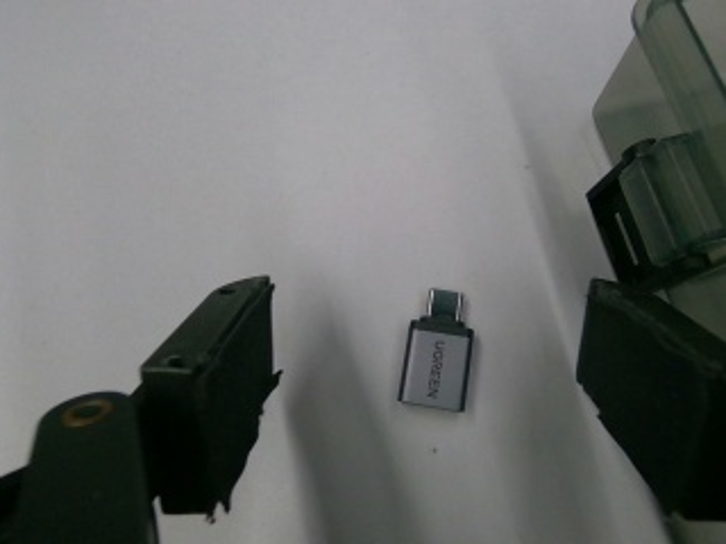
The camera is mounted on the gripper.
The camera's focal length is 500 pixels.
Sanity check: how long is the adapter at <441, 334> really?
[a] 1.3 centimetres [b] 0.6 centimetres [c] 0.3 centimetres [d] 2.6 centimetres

d

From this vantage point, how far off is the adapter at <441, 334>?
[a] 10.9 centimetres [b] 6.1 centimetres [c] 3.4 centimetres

a

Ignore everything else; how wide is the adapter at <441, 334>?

1.4 centimetres

